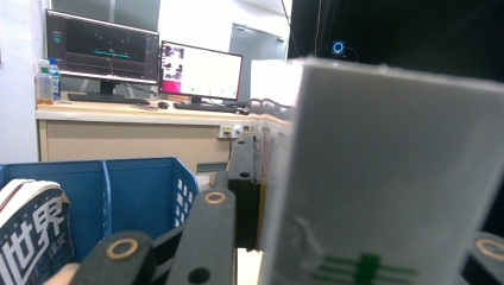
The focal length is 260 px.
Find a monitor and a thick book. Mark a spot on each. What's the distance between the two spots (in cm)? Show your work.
Monitor: at (102, 50), depth ≈ 159.5 cm
Thick book: at (36, 239), depth ≈ 22.1 cm
Offset across the image ≈ 99.6 cm
Depth offset = 159.5 − 22.1 = 137.4 cm
Straight-line distance = √(offset across the image² + depth offset²) = √(99.6² + 137.4²) = 169.7 cm
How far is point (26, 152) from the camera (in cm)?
119.5
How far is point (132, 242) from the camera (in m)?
0.06
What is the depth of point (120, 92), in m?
1.88
